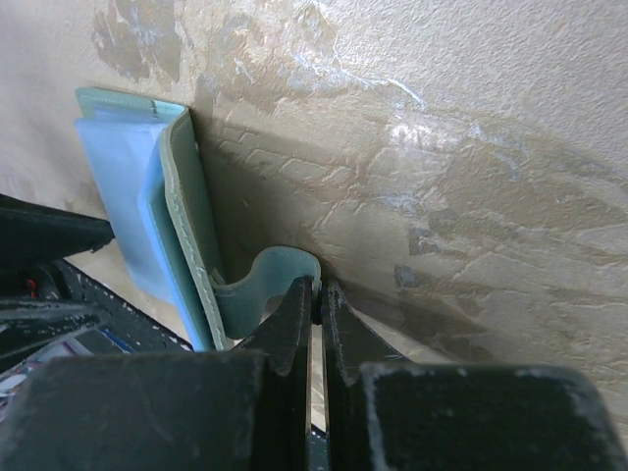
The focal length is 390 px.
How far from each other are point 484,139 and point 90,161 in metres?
0.177

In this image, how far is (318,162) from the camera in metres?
0.126

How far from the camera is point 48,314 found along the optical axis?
0.163 m

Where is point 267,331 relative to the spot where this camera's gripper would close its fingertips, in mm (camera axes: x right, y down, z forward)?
(-12, 3, -57)

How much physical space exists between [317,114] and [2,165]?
1.124 ft

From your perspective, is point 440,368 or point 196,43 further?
point 196,43

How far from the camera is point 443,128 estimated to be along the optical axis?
0.098 meters

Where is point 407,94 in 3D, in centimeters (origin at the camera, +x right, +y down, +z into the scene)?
(2.2, -3.8, 9.9)

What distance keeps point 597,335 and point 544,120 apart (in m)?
0.058

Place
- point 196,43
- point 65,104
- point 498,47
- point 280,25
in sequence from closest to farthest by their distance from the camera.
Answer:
point 498,47, point 280,25, point 196,43, point 65,104

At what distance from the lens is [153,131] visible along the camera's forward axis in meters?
0.147

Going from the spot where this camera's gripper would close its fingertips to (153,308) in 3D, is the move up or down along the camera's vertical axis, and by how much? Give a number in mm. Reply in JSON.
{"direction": "down", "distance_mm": 30}

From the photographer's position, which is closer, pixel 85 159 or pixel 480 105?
pixel 480 105

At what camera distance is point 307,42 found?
0.356 ft

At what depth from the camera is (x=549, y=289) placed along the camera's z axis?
0.101m

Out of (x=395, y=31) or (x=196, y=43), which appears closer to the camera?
(x=395, y=31)

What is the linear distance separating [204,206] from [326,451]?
15.2 cm

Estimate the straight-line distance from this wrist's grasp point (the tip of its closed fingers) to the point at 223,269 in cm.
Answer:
5.7

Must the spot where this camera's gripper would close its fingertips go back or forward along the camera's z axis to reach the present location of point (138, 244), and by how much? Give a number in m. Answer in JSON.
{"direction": "forward", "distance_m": 0.042}

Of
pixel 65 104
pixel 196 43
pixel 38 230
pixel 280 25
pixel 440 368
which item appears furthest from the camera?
pixel 65 104

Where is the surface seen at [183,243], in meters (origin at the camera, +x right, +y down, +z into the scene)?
(-0.047, 0.001, 0.130)

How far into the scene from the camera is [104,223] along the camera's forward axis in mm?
200

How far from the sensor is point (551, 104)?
0.269ft

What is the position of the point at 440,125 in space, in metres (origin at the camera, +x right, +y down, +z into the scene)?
(0.030, -0.030, 0.098)

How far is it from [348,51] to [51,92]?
0.640 ft

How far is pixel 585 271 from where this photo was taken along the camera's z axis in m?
0.094
